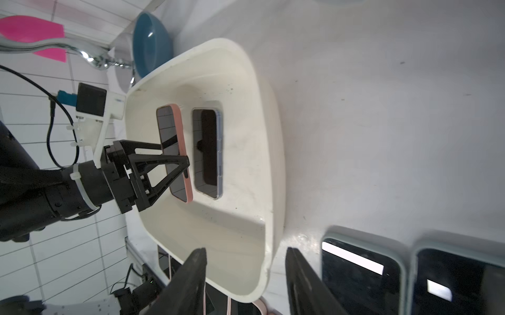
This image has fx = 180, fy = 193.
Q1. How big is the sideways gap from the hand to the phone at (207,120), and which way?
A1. left 6.8 cm

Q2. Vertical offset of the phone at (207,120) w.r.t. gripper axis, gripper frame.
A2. up 0.6 cm

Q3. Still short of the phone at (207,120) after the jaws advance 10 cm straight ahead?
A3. yes

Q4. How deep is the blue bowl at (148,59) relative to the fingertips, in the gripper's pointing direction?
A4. approximately 37.9 cm

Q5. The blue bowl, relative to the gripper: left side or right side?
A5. left

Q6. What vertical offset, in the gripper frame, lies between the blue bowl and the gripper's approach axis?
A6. up 9.4 cm

